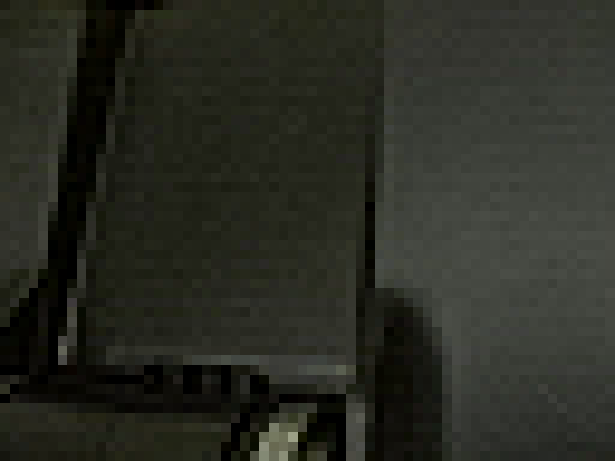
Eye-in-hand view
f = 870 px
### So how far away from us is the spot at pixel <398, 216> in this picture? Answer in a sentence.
The spot at pixel <398, 216> lies at roughly 43 cm from the camera.

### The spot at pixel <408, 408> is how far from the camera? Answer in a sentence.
The distance from the camera to the spot at pixel <408, 408> comes out to 41 cm.

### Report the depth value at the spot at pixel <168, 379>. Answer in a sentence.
Relative to the camera, the spot at pixel <168, 379> sits at a depth of 48 cm.

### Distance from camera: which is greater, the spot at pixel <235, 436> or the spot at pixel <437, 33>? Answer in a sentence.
Of the pair the spot at pixel <235, 436> and the spot at pixel <437, 33>, the one farther out is the spot at pixel <437, 33>.

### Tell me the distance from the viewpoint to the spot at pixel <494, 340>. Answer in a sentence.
From the look of it, the spot at pixel <494, 340> is 41 cm from the camera.

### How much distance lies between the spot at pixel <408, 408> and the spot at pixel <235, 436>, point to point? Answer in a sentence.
The 3D distance between the spot at pixel <408, 408> and the spot at pixel <235, 436> comes to 9 cm.

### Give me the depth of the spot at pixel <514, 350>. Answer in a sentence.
Along the camera's viewing axis, the spot at pixel <514, 350> is 41 cm out.

